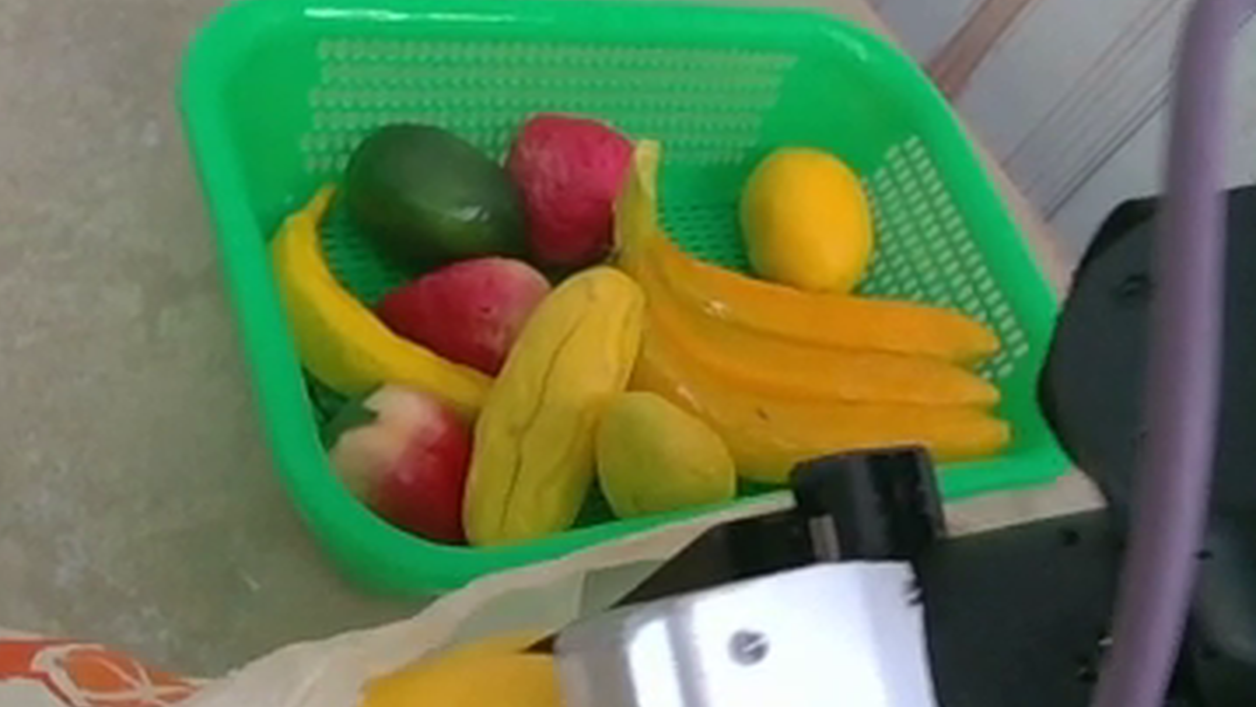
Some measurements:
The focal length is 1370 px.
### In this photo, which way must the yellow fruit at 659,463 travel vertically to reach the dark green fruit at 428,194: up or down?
Up.

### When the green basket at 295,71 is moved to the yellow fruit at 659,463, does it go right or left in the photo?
Right.

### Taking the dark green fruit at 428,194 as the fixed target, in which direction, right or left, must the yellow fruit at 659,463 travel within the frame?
Left.

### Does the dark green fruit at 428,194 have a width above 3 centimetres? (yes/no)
Yes.

